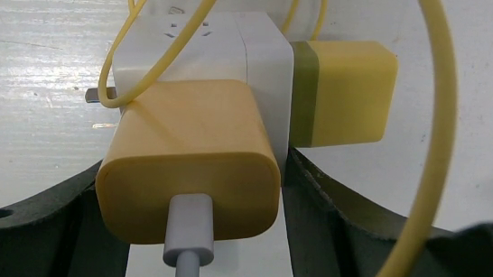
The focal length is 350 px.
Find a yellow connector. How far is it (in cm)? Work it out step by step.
Pixel: (344, 80)
Opposite edges: (343, 143), (344, 41)
Apparent span = sqrt((344 - 343)**2 + (143 - 41)**2) = 102 px
Actual span ~ 4.5 cm
Depth = focal length * actual span / apparent span = 350 * 4.5 / 102 = 15.4 cm
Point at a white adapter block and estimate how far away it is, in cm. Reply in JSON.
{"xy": [240, 45], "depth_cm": 13.5}
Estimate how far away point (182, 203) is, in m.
0.09
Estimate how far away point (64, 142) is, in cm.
20.7
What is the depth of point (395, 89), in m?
0.23
